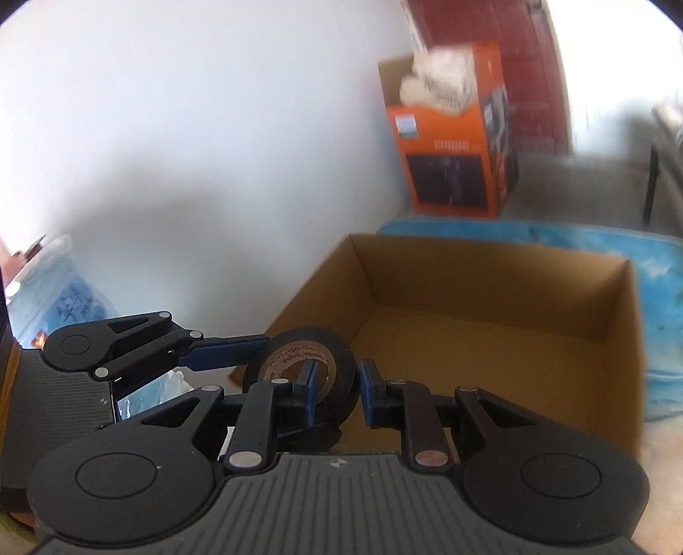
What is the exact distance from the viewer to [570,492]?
39mm

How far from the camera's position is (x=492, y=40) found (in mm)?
1143

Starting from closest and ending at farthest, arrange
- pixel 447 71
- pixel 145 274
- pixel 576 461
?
pixel 576 461, pixel 145 274, pixel 447 71

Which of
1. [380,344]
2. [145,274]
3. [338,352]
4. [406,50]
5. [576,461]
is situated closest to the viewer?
[576,461]

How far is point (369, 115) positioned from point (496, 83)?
557mm

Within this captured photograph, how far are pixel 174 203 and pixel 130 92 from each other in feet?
1.04

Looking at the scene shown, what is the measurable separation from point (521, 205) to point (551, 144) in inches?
25.04

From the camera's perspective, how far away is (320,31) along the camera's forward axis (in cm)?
89.9

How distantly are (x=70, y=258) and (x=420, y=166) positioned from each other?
1239mm

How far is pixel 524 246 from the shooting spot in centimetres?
24.0

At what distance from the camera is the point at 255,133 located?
0.82 metres

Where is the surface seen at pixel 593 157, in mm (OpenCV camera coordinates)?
(1414, -748, 1238)

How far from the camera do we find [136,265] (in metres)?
0.65

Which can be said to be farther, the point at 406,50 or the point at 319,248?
the point at 406,50

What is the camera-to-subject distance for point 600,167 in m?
1.17

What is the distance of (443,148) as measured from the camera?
3.595ft

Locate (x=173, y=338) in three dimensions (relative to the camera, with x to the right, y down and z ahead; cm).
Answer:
(-9.3, 2.6, 16.1)

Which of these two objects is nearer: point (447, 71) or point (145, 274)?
point (145, 274)

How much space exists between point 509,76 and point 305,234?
1.41 m

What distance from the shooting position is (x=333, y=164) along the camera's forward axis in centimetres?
109.2

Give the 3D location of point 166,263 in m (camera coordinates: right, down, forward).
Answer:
(-0.428, -0.071, 0.708)

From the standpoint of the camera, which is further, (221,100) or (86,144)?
(221,100)

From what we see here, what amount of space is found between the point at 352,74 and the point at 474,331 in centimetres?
118.3
